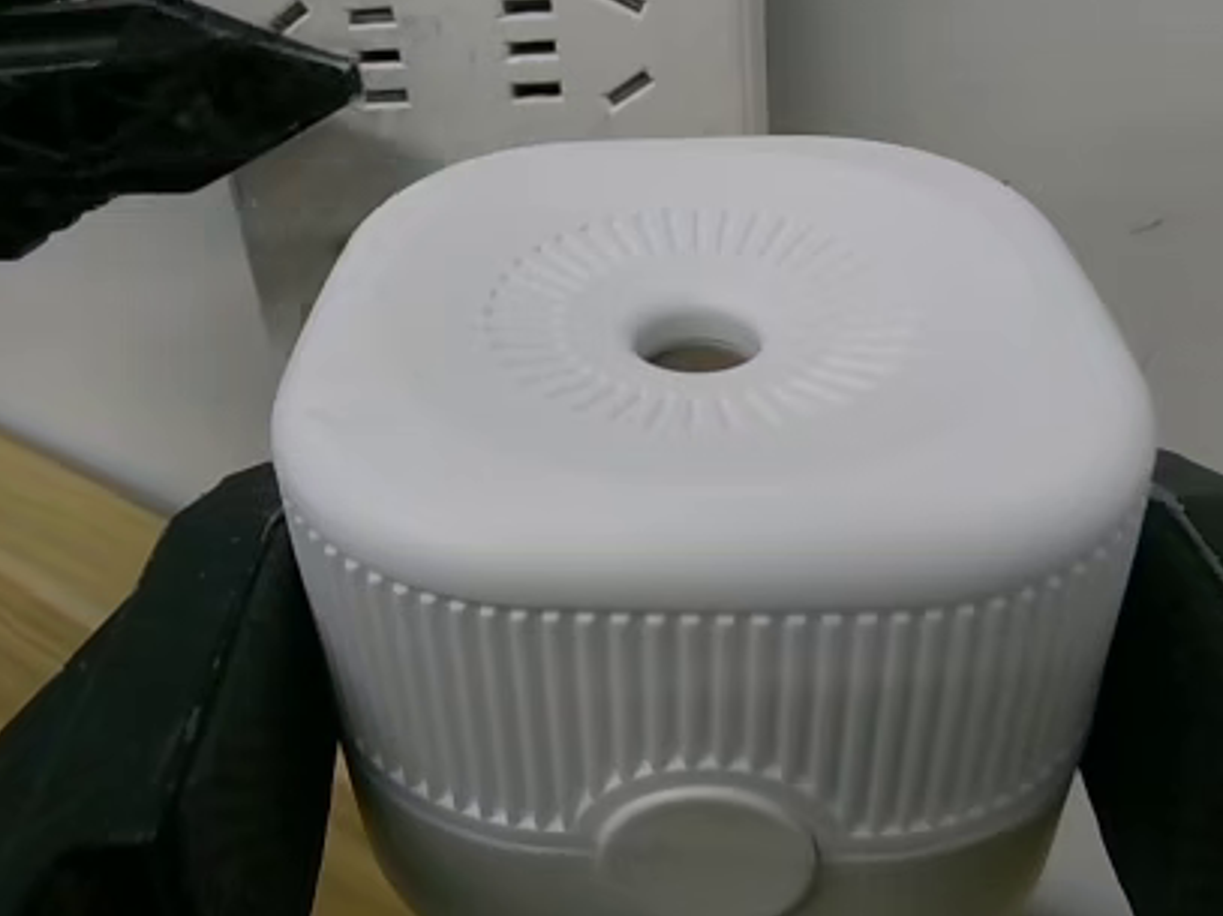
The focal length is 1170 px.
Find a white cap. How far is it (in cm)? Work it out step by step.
Position in the image: (713, 464)
Edge pixels: (301, 564), (1128, 564)
Span in pixels = 1128 − 301 = 827 px
Real span ≈ 5.0 cm
Distance from the camera = focal length × real span ÷ span in pixels = 1170 × 5.0 ÷ 827 = 7.1 cm
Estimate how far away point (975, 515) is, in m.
0.063
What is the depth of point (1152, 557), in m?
0.078
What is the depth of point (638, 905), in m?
0.073
